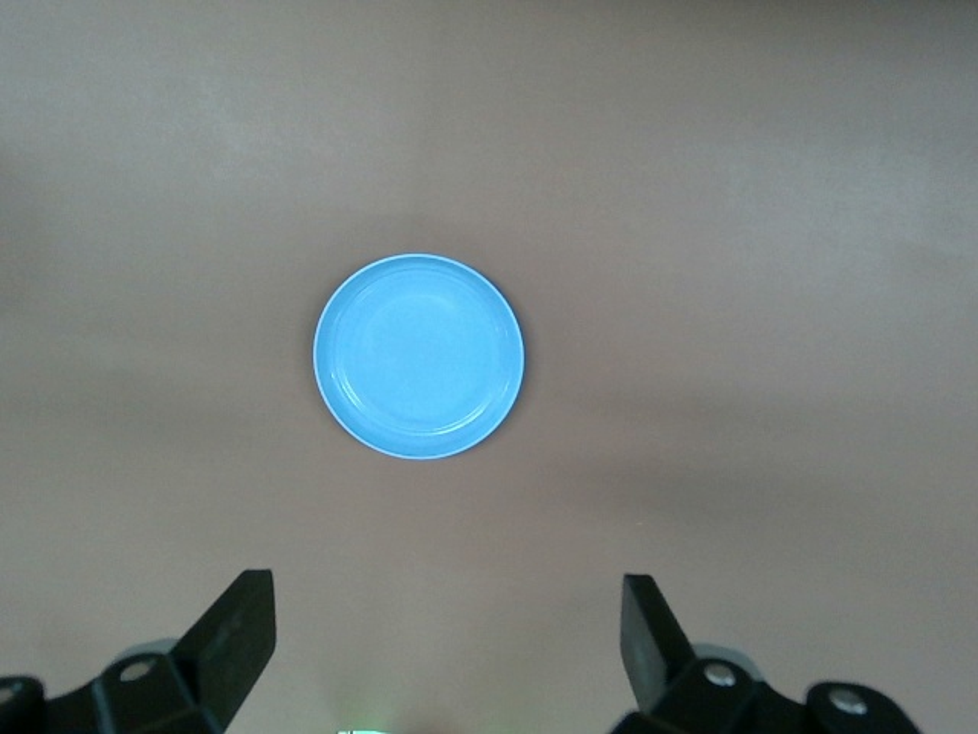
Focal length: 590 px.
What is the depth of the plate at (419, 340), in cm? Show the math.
True size: about 19.9 cm
Opposite edges: (314, 356), (523, 356)
Apparent size = 523 - 314 = 209 px
Depth = focal length * true size / apparent size = 590 * 19.9 / 209 = 56.2 cm
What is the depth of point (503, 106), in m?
0.534
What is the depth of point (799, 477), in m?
0.611
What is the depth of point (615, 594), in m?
0.636
